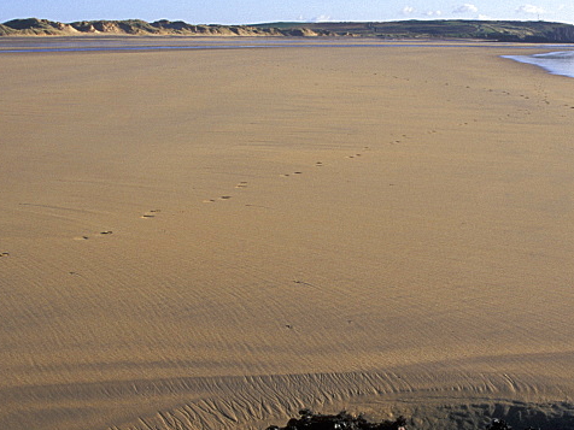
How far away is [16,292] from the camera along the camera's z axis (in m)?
4.67

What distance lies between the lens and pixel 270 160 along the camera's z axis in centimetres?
850

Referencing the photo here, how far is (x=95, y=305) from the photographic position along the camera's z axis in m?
4.51

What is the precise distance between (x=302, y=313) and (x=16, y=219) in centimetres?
304

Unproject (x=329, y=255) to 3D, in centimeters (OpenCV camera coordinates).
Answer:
(32, 31, 532)

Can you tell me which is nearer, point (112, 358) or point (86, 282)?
point (112, 358)

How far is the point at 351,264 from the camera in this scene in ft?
17.0

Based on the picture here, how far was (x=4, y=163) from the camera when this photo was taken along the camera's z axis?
833 centimetres

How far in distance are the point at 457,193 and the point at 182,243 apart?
297 cm

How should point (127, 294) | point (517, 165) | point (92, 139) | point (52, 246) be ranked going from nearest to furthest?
point (127, 294) < point (52, 246) < point (517, 165) < point (92, 139)

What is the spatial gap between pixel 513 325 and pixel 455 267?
3.12 feet

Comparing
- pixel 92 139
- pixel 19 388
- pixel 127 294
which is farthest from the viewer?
pixel 92 139

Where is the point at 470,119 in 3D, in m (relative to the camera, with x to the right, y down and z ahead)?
(3.13, -1.60, 12.13)

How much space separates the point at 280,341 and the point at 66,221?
9.36ft

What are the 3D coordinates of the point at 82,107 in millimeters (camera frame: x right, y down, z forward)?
(-3610, -1884, 13008)

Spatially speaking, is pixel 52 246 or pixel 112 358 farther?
pixel 52 246

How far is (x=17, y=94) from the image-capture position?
15.1 meters

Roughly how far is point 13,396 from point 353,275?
2.36 meters

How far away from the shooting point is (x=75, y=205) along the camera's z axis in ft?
21.7

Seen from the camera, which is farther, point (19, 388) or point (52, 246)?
point (52, 246)

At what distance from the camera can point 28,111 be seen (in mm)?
12475

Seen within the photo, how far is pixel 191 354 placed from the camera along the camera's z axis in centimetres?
391

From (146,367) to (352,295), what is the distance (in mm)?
1472
